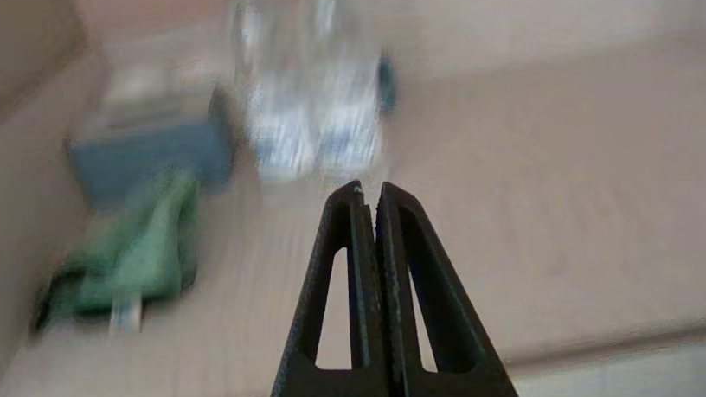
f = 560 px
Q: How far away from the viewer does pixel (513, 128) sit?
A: Close to 64.1 centimetres.
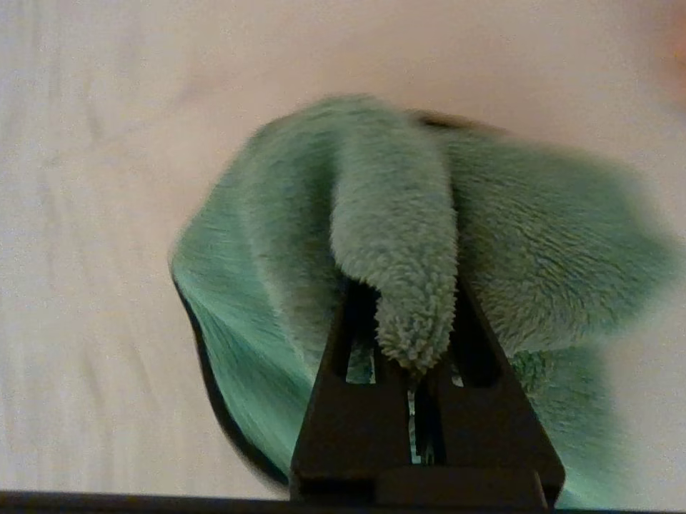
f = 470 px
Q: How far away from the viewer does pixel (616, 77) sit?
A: Close to 17.8 centimetres.
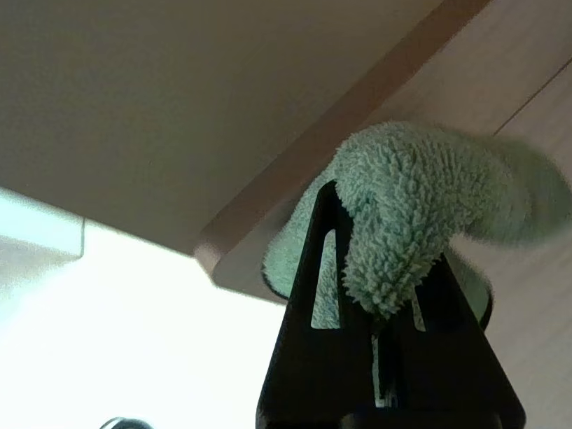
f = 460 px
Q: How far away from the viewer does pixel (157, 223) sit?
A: Close to 18.9 centimetres.
